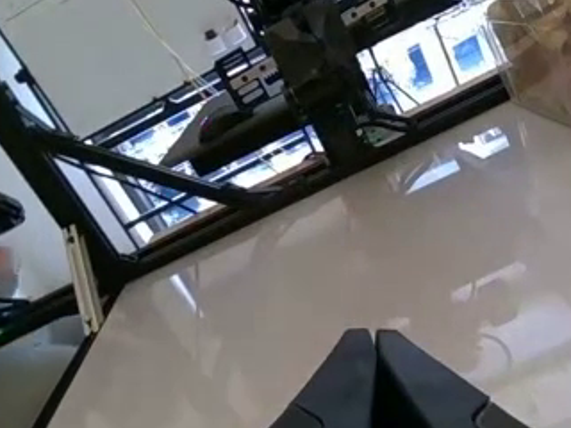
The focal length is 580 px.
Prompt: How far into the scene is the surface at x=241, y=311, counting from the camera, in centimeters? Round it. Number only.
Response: 56

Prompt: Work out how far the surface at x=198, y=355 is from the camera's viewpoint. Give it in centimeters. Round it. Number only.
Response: 53

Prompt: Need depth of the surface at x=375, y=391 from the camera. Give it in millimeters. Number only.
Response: 79

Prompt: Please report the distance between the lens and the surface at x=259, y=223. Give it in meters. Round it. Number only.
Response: 0.78

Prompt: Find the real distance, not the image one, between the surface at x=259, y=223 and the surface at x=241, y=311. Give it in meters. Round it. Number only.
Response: 0.23

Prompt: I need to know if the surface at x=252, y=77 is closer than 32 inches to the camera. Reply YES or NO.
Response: YES

